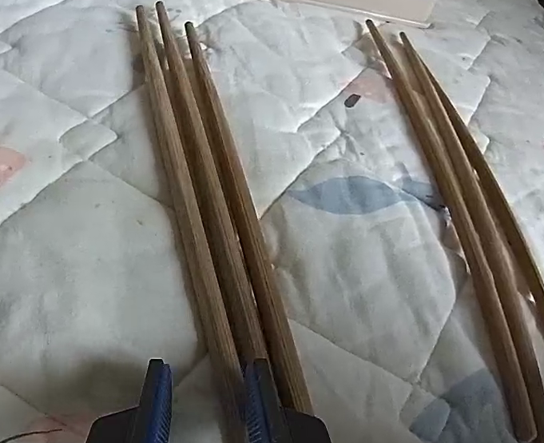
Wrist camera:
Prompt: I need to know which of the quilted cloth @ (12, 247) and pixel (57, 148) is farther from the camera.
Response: Pixel (57, 148) is further away.

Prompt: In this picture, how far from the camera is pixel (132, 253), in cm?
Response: About 15 centimetres.

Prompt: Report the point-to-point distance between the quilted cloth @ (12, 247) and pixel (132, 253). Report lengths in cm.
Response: It's about 4 centimetres.

